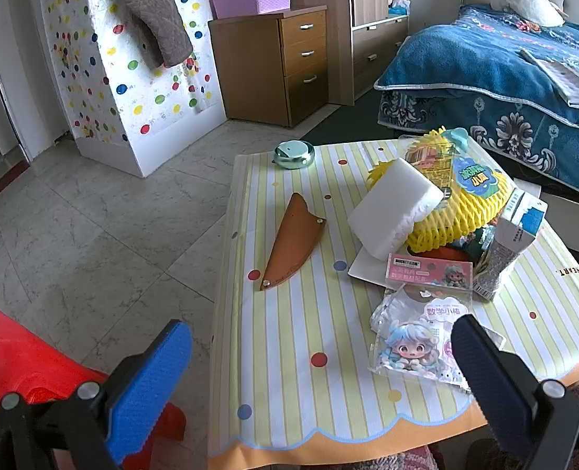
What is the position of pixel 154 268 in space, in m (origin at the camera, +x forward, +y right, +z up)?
(0.998, -0.446, -0.110)

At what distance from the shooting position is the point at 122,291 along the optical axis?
94.3 centimetres

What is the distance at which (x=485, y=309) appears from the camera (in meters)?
0.29

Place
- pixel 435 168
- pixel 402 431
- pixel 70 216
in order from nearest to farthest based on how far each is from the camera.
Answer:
pixel 402 431, pixel 435 168, pixel 70 216

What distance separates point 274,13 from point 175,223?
974 mm

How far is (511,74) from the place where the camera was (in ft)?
1.56

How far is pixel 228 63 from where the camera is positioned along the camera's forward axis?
4.818ft

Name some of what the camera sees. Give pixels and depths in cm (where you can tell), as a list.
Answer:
- small green round tin (294, 155): 50.7 cm
- red plastic stool (8, 379)
- cartoon-doll packet (419, 345): 25.3 cm
- white foam block (393, 209): 32.8 cm
- brown leather sheath (293, 243): 38.0 cm
- pink card (429, 271): 30.9 cm

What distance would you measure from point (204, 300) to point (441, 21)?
2558mm

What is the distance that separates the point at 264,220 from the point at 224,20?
136.7 cm

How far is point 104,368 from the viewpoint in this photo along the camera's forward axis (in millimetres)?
746

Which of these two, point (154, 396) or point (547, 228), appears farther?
point (547, 228)

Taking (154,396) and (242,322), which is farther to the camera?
(242,322)

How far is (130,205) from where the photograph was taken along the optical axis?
1.28 m

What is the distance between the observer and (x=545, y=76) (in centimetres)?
45.7

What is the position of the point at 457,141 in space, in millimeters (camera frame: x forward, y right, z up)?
(332, 195, 111)

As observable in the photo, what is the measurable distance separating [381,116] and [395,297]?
586mm

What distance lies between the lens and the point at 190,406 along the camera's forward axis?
2.210ft
